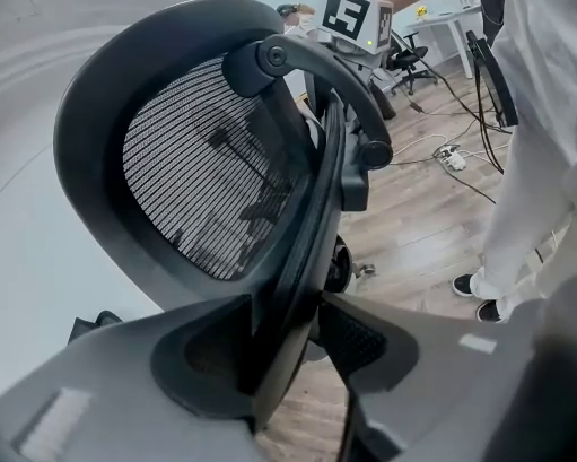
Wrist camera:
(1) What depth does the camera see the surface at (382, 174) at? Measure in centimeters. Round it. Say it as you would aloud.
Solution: One hundred twenty-four centimetres.
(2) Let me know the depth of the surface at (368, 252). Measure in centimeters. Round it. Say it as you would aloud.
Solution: One hundred centimetres.
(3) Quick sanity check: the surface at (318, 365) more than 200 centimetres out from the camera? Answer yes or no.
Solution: No.
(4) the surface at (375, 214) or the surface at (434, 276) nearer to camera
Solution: The surface at (434, 276).
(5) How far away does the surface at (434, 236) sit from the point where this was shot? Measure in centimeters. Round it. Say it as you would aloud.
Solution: Seventy-seven centimetres.
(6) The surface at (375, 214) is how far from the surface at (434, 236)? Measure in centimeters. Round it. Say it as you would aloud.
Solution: Forty-two centimetres.
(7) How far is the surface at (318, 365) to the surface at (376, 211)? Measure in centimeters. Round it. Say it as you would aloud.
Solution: One hundred four centimetres.
